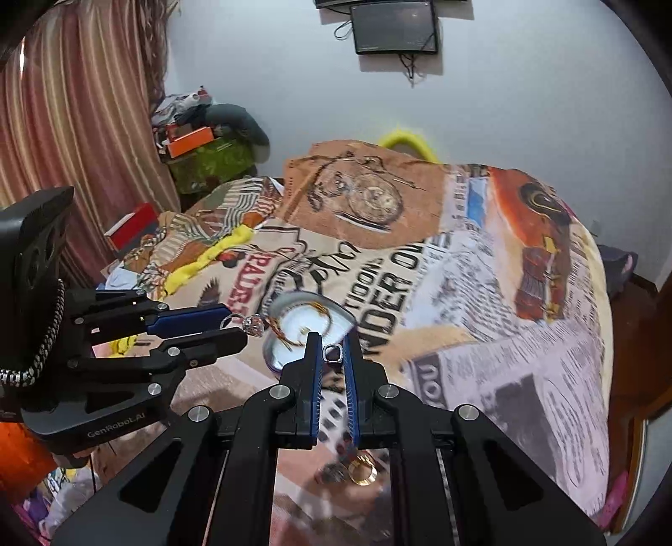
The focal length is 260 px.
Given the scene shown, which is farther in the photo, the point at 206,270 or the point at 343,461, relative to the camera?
the point at 206,270

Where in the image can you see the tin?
(309, 326)

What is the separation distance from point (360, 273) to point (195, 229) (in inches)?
31.84

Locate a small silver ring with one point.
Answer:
(333,354)

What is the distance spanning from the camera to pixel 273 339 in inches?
10.26

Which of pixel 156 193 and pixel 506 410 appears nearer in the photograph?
pixel 506 410

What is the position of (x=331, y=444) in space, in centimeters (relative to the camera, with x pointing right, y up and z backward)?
(0.3, -12.8, -17.1)

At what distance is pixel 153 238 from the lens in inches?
32.99

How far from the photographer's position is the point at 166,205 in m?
1.557

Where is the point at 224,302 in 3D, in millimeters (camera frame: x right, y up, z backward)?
(-145, -35, -345)

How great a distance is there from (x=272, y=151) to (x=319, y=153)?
1.156 metres

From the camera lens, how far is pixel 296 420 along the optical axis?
7.0 cm

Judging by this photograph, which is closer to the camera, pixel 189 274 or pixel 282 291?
pixel 282 291

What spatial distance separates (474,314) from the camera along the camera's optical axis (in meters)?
0.257

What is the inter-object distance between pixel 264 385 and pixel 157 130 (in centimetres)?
190.8

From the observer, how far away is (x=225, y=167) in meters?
1.452

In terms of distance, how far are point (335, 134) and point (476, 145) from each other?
0.776 m

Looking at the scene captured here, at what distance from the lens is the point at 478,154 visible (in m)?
1.031

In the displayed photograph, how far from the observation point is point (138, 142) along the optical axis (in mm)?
1238
